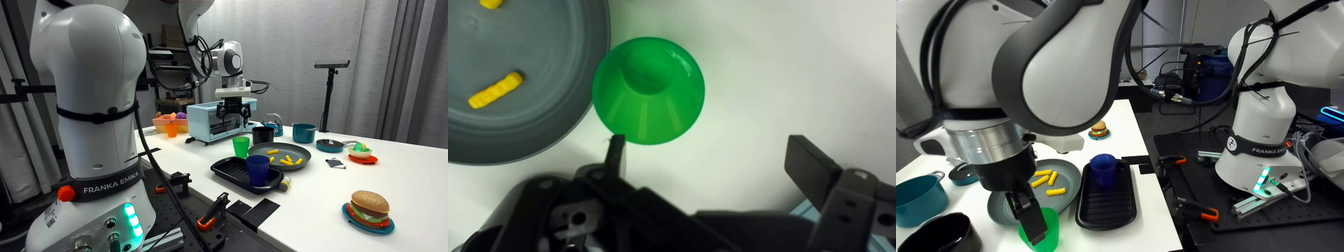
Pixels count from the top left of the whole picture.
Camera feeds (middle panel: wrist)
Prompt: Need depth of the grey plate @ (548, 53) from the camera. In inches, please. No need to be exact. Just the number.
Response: 11

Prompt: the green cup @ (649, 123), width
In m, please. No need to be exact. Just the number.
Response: 0.08

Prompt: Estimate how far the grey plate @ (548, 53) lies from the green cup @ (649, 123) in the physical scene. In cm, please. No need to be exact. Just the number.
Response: 12

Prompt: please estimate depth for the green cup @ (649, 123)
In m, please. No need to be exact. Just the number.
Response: 0.23

